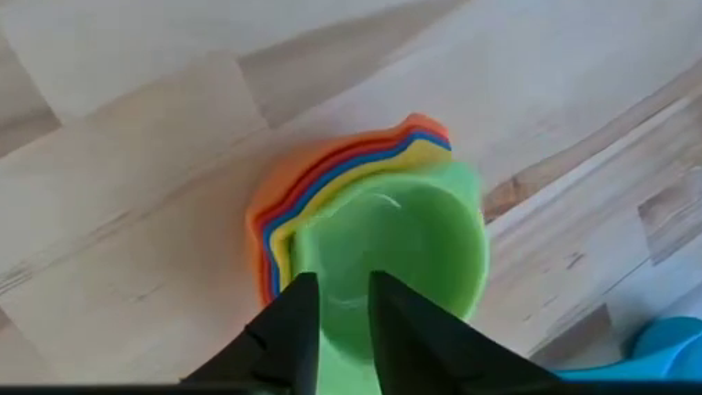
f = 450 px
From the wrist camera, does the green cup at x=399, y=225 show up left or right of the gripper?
Right!
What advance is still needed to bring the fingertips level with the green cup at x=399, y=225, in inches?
Estimated 1.9 inches.
